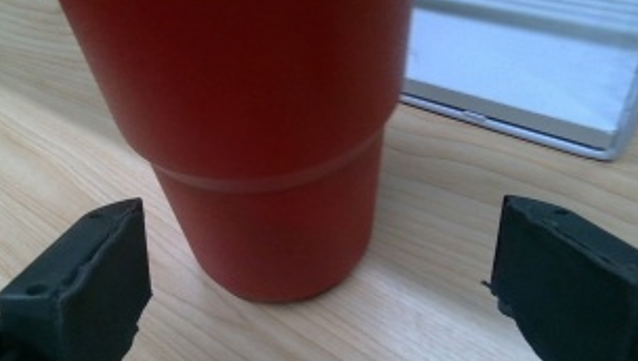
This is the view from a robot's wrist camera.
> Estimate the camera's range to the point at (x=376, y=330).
roughly 15.5 cm
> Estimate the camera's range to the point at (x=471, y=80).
roughly 22.7 cm
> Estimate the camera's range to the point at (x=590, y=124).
roughly 20.0 cm
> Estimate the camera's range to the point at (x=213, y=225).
roughly 13.0 cm
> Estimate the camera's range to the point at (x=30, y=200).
roughly 20.4 cm
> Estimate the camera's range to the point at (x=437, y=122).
roughly 23.0 cm
